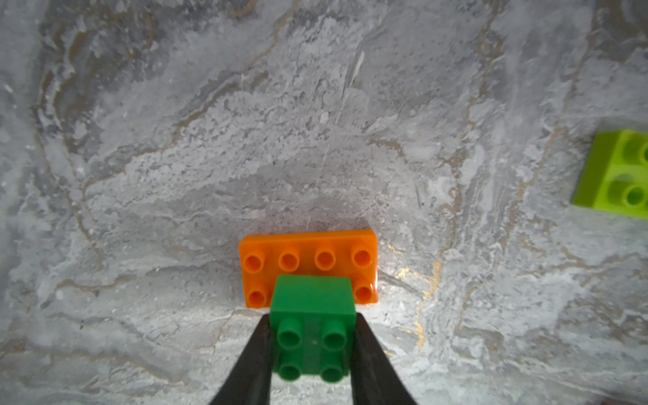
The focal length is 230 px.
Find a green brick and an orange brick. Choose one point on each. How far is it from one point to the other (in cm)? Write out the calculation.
Green brick: pixel (311, 307), depth ≈ 8.1 cm
Orange brick: pixel (340, 253), depth ≈ 10.0 cm
Offset in the image plane ≈ 1.8 cm
Depth offset = 10.0 − 8.1 = 1.9 cm
Total distance = √(offset in the image plane² + depth offset²) = √(1.8² + 1.9²) = 2.6 cm
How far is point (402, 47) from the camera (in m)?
0.10
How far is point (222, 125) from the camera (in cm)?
10.5
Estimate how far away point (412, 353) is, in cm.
12.0
